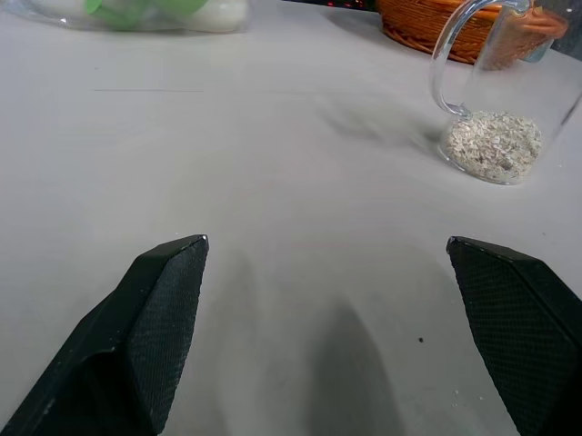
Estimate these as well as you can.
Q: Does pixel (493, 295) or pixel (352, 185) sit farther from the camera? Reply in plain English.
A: Measured from the camera, the farther of pixel (493, 295) and pixel (352, 185) is pixel (352, 185).
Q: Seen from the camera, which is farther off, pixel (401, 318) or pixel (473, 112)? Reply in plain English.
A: Of pixel (401, 318) and pixel (473, 112), the camera is farther from pixel (473, 112).
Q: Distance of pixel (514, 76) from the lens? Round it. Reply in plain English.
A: The z-distance from the camera to pixel (514, 76) is 21 cm.
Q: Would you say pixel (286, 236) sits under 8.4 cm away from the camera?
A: No.
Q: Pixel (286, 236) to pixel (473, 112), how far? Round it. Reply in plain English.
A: The real-world distance between pixel (286, 236) and pixel (473, 112) is approximately 16 cm.
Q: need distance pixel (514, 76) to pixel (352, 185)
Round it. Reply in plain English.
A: Measured in 3D, the distance from pixel (514, 76) to pixel (352, 185) is 12 cm.
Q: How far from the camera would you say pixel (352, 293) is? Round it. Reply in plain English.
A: Seen from the camera, pixel (352, 293) lies at a depth of 14 cm.
